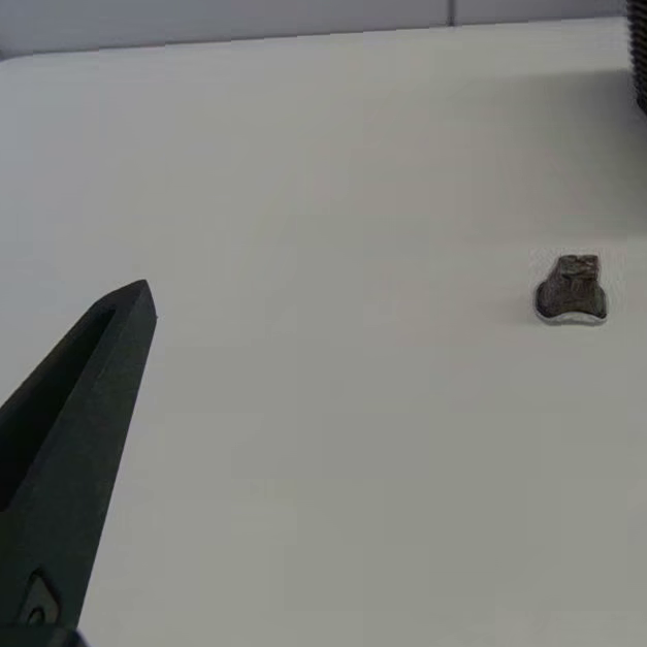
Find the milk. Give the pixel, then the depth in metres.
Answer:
I don't see the milk anywhere in the frame.
